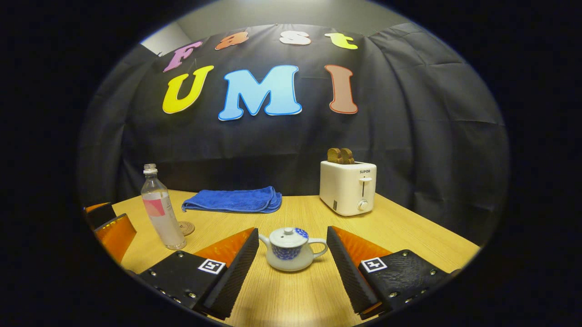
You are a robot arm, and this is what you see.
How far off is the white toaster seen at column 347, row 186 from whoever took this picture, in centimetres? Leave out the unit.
35.1

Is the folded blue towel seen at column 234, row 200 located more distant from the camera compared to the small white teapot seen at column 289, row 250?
Yes.

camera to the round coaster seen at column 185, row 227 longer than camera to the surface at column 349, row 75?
No.

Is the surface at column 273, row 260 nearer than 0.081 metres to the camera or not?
No.

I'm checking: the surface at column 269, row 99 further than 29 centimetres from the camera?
Yes.

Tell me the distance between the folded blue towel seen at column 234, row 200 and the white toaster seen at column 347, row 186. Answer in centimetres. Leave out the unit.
36.2

